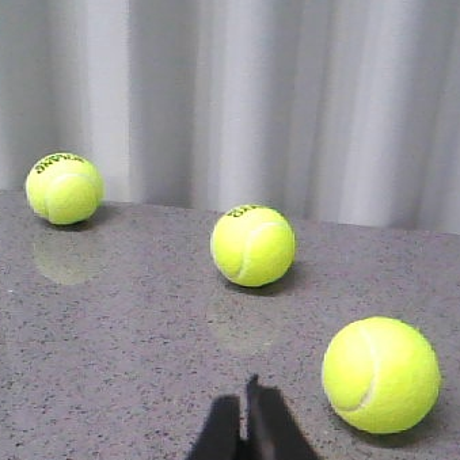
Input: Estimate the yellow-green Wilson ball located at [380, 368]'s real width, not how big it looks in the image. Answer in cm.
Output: Approximately 6.5cm.
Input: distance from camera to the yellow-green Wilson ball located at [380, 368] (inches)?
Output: Approximately 14.4in.
